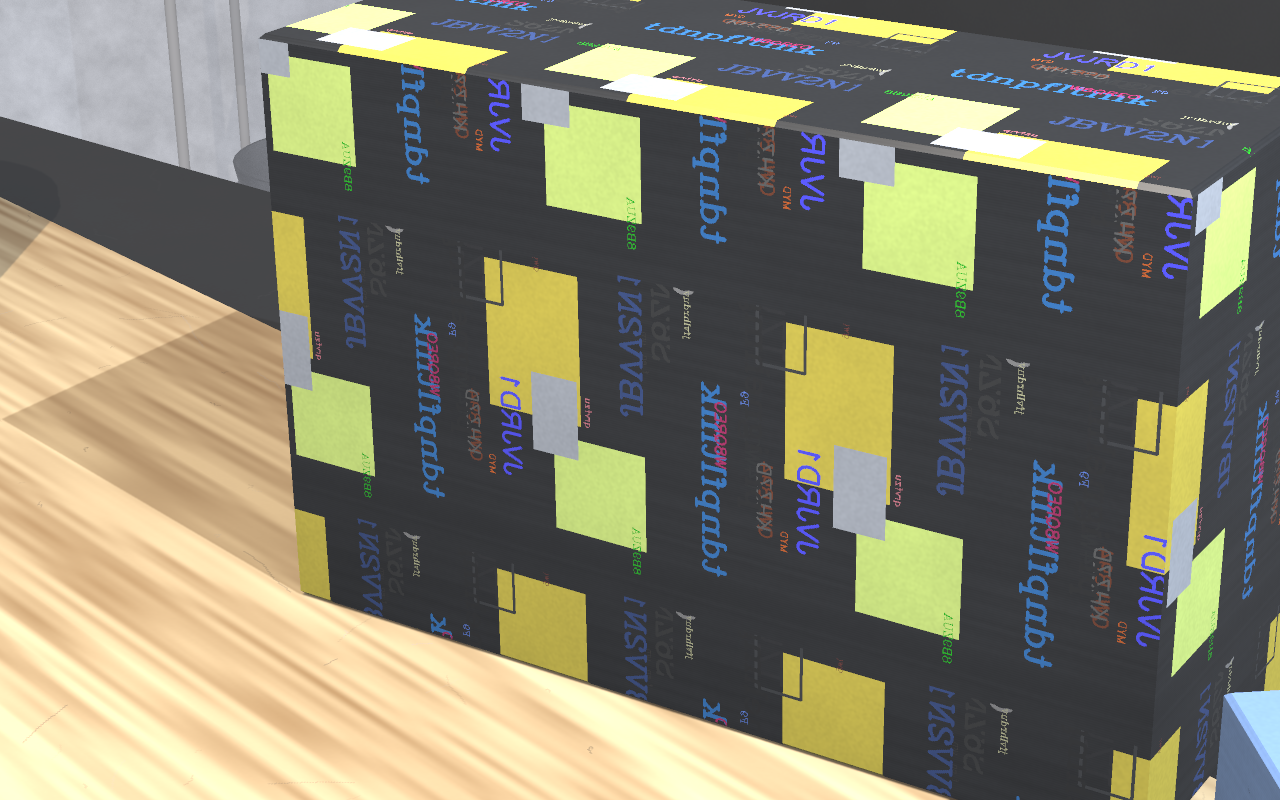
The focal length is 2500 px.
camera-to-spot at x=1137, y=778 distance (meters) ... 0.366
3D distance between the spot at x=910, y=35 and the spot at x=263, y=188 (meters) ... 2.019
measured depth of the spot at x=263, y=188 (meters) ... 2.379
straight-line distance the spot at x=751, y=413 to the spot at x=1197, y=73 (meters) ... 0.086
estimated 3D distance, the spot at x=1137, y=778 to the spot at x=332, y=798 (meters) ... 0.124
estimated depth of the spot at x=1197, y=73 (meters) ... 0.383
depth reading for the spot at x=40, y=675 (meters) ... 0.428
